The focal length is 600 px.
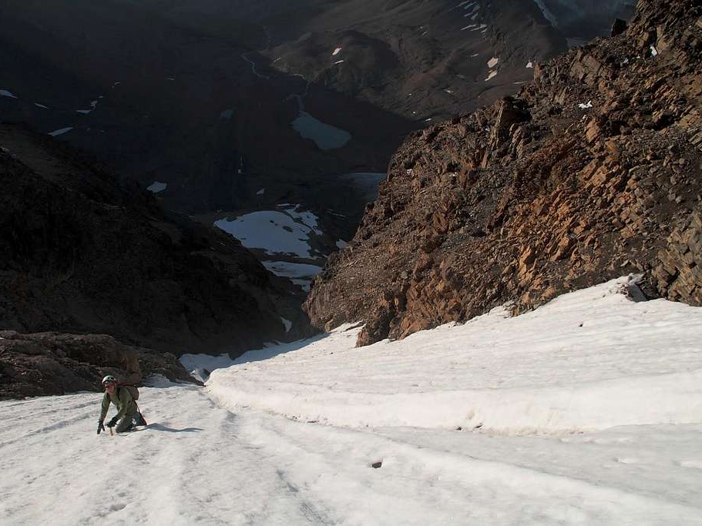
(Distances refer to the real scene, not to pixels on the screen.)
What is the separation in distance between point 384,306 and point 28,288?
15989 mm

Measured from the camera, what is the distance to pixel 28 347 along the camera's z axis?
14.5m

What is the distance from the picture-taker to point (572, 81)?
2159cm

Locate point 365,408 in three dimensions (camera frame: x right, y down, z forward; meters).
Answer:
(0.20, 2.02, 8.27)

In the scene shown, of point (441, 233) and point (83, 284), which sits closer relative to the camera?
point (441, 233)

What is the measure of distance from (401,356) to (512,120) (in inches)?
478

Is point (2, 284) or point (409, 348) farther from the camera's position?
point (2, 284)

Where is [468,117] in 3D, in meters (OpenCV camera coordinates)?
(5.54, -6.85, 28.14)

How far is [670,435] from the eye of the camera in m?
5.01

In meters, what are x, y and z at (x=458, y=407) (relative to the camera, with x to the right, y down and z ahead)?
(1.28, 1.72, 7.13)

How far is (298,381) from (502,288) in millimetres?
6705

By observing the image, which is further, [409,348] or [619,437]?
[409,348]

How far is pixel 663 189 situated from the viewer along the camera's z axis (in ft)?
44.0

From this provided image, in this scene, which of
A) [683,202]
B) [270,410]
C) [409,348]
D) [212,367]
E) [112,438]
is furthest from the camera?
[212,367]

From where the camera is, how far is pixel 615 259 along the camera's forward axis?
13016 mm

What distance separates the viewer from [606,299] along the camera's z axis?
1164 centimetres

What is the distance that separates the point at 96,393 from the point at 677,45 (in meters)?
18.4

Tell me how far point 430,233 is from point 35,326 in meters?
16.7

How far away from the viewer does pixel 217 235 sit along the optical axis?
50337mm

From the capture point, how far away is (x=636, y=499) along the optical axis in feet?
12.4

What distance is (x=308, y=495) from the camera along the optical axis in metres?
5.03

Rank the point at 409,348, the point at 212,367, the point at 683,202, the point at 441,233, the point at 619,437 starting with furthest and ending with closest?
1. the point at 212,367
2. the point at 441,233
3. the point at 409,348
4. the point at 683,202
5. the point at 619,437

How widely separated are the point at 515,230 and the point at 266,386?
9008 millimetres
